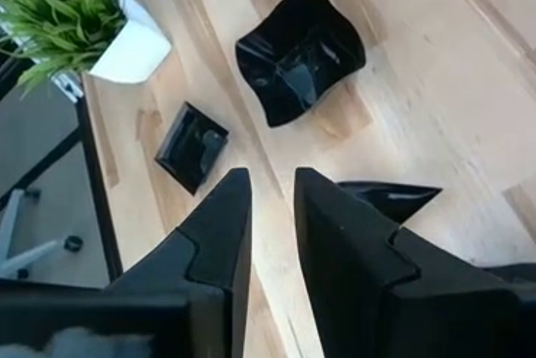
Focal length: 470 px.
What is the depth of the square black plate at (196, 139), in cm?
40.9
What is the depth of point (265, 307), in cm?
34.6
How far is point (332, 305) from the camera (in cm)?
8.1
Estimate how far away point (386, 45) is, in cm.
33.6
